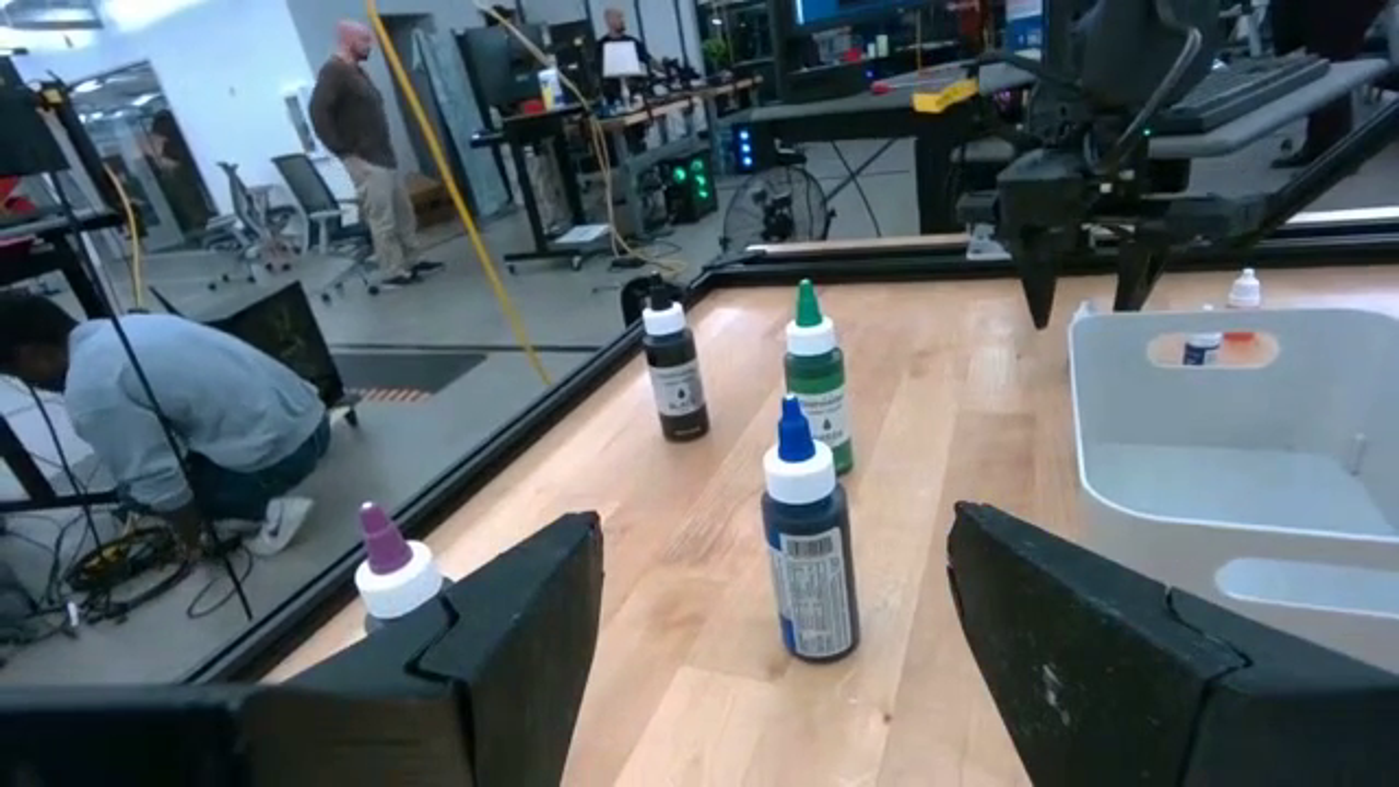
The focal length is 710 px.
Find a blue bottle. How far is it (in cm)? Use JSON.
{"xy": [803, 501], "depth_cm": 27.3}
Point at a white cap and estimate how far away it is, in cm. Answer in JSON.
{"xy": [663, 320], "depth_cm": 47.0}
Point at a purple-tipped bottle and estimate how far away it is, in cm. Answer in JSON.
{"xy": [401, 580], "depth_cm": 25.2}
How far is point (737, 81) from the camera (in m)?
4.240
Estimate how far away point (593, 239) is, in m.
4.272
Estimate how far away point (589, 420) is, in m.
0.564
